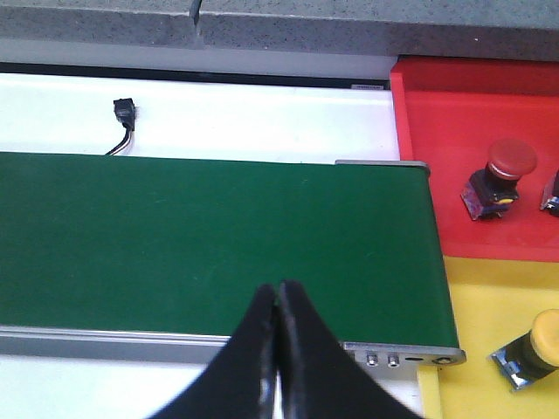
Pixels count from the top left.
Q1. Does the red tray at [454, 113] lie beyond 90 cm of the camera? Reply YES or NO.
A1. NO

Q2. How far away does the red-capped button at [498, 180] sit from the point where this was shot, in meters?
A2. Approximately 0.361 m

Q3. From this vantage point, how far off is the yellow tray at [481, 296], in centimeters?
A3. Approximately 36.2 cm

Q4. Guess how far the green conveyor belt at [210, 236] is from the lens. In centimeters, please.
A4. Approximately 32.1 cm

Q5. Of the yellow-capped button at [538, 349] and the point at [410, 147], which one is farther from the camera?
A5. The point at [410, 147]

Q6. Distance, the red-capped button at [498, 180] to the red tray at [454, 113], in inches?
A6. Approximately 5.7 in

